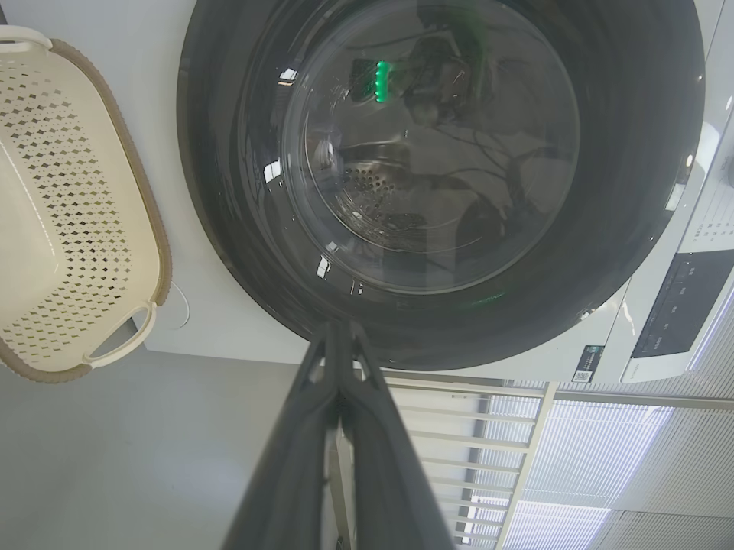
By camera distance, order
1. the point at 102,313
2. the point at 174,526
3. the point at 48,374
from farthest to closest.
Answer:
the point at 174,526, the point at 102,313, the point at 48,374

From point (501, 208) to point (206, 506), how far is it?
861mm

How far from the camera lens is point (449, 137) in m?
0.373

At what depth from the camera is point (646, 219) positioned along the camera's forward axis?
338 mm

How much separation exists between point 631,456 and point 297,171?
87.3cm

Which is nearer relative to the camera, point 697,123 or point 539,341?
point 697,123

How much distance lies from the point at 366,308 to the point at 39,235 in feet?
1.341

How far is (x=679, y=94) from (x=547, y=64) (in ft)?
0.349

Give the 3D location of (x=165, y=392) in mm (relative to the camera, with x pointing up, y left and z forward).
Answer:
(-215, 366, 664)

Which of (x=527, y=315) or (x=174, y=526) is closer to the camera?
(x=527, y=315)

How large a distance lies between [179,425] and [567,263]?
2.357 ft

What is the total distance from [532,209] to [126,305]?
18.27 inches

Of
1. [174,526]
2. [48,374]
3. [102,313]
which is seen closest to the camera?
[48,374]

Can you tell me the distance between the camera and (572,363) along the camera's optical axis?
1.644 feet

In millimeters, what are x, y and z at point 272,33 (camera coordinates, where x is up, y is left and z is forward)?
(208, 81, 310)

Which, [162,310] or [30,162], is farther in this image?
[162,310]

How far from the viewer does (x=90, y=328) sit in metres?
0.386

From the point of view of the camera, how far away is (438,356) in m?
0.427

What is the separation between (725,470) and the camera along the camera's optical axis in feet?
2.528

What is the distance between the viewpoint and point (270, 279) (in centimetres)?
42.5

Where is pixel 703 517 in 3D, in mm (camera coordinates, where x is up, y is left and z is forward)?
(-559, -775, 857)

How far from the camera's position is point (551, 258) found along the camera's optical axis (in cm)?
39.1

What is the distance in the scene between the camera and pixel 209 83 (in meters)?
0.326
